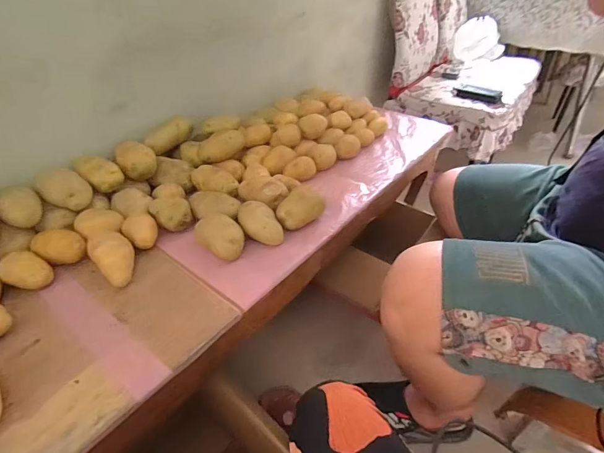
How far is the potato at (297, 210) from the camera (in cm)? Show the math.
Endpoints: (317, 191), (282, 226)
Actual size ≈ 8.8 cm
Size in the image = √((317 − 282)² + (226 − 191)²) = 49 px
Focal length ≈ 350 px
Distance from the camera = focal length × actual size ÷ size in the image = 350 × 8.8 ÷ 49 = 62.9 cm
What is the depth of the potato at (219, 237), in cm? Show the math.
Endpoints: (198, 221), (242, 253)
Actual size ≈ 8.9 cm
Size in the image = √((242 − 198)² + (253 − 221)²) = 54 px
Distance from the camera = focal length × actual size ÷ size in the image = 350 × 8.9 ÷ 54 = 57.7 cm
